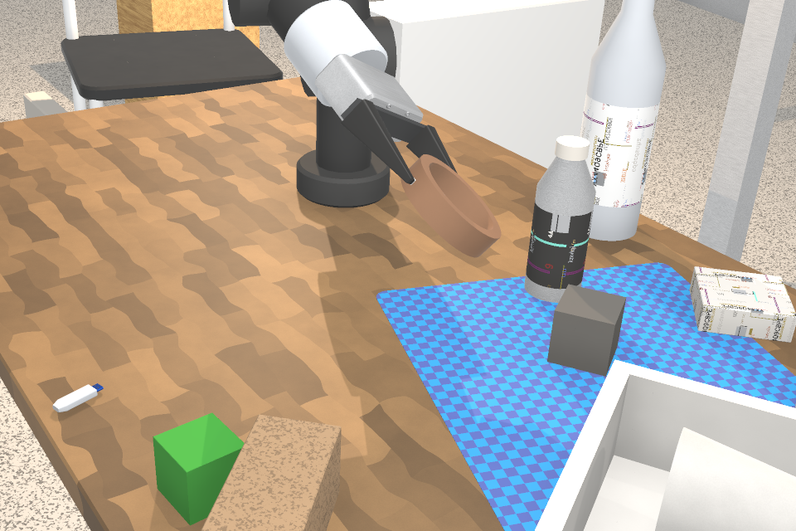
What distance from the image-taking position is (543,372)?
81.1 cm

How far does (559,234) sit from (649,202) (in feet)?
6.457

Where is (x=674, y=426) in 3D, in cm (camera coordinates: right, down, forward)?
(19.6, 11.4, 68.2)

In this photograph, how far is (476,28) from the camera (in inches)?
74.27

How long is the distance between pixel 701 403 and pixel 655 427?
4.0 cm

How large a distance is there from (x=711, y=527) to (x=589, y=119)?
534mm

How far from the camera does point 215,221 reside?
3.410ft

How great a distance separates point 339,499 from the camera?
66.1cm

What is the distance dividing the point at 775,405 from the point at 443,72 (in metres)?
1.326

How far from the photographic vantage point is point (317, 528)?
1.962 ft

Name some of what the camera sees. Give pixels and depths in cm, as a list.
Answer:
- bottle (560, 222): 87.9 cm

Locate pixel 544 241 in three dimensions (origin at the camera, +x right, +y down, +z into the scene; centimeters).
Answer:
(13.6, -2.2, 89.5)

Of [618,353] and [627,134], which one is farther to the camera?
[627,134]

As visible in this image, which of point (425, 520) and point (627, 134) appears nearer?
point (425, 520)

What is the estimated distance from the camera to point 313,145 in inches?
49.33

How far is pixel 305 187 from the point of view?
3.577 feet

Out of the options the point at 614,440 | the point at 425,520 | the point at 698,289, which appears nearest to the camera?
the point at 425,520

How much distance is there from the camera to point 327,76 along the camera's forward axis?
823mm
